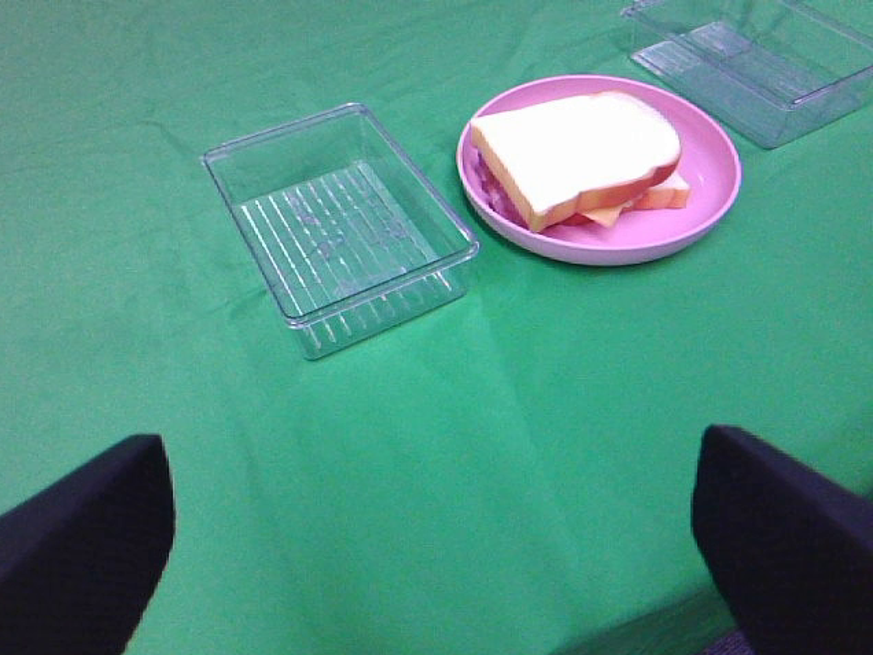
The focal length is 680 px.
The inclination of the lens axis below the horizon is 52 deg.
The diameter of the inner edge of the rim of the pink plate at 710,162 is 19.4 centimeters.
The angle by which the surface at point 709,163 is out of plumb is 47 deg.
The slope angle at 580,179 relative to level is 9 deg.
